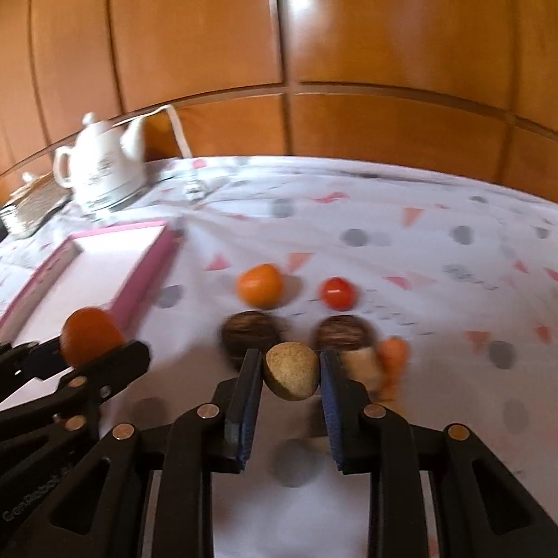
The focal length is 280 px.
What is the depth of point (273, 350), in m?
0.118
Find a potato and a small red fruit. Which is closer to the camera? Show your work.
Potato: at (292, 363), depth ≈ 11.1 cm
Small red fruit: at (338, 293), depth ≈ 22.8 cm
Comparison: 11.1 < 22.8
Closer: potato
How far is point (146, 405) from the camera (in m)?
0.169
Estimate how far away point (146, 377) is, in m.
0.186
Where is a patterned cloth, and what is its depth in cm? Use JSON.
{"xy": [514, 304], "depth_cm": 22.3}
